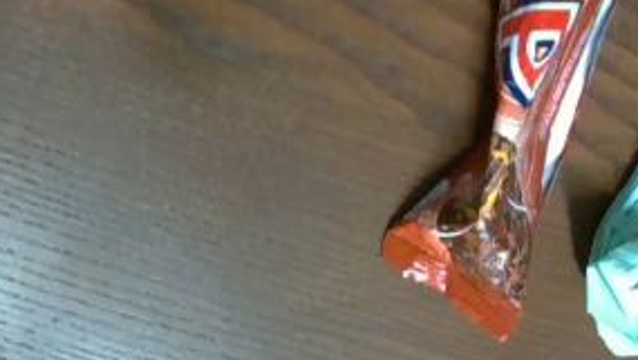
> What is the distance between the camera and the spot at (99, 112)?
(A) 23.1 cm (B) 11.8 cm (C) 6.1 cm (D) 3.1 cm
(A) 23.1 cm
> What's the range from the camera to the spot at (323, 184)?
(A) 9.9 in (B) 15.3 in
(A) 9.9 in
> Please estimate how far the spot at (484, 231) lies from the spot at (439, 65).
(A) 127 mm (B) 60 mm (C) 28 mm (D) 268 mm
(B) 60 mm
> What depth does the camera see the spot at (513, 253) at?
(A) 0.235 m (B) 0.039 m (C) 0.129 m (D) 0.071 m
(A) 0.235 m
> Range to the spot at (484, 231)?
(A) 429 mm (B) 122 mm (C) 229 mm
(C) 229 mm
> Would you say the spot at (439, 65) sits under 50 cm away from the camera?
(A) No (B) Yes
(B) Yes
